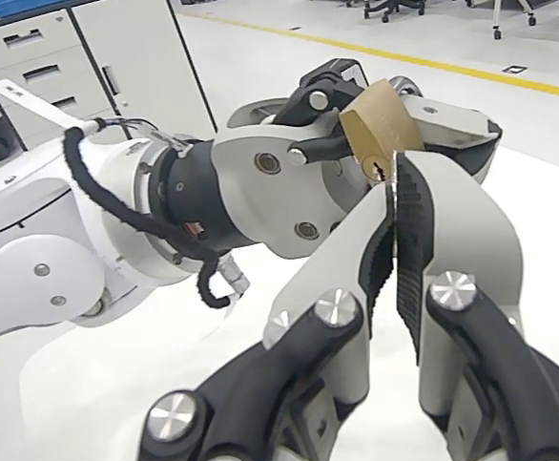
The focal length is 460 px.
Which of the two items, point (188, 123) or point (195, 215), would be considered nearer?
point (195, 215)

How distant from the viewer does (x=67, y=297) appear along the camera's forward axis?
265 mm

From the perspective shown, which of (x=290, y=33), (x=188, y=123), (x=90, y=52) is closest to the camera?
(x=90, y=52)

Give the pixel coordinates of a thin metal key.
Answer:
(396, 172)

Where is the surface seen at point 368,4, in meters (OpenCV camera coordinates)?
(0.877, -2.267, 4.184)

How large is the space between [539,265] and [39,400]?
49.5 centimetres

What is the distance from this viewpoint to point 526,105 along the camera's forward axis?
2126mm

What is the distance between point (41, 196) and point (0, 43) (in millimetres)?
1999

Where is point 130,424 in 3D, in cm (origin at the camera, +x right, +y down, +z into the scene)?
(-12.3, 16.1, 42.9)

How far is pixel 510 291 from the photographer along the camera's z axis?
0.303 feet

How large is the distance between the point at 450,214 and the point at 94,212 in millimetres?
201

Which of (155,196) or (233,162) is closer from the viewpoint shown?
(233,162)

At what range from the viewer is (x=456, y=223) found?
0.316ft

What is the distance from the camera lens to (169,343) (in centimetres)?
48.8

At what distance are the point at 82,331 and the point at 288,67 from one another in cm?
336.3

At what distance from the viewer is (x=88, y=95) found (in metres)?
2.100

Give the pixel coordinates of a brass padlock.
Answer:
(381, 134)

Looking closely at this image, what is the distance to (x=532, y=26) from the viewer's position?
9.750ft

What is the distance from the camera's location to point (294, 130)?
21.5 cm
